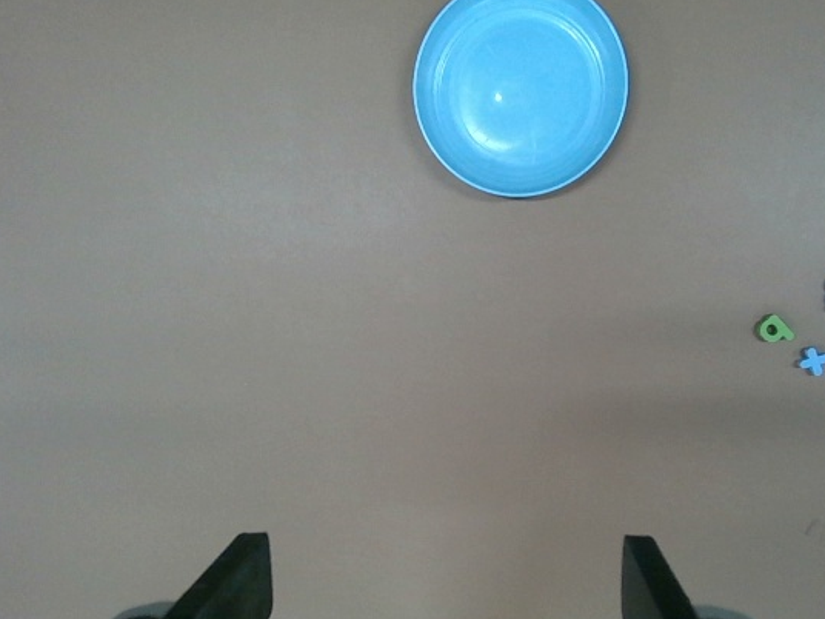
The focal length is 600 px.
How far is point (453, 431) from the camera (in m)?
0.63
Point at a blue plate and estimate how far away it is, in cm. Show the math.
Location: (521, 85)
Edge pixels: (442, 163), (599, 7)
Size in the image = √((599 − 442)² + (163 − 7)²) = 221 px
Actual size ≈ 20.0 cm
Depth = focal length × actual size ÷ size in the image = 600 × 20.0 ÷ 221 = 54.3 cm
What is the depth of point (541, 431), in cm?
62.7
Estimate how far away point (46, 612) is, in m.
0.69
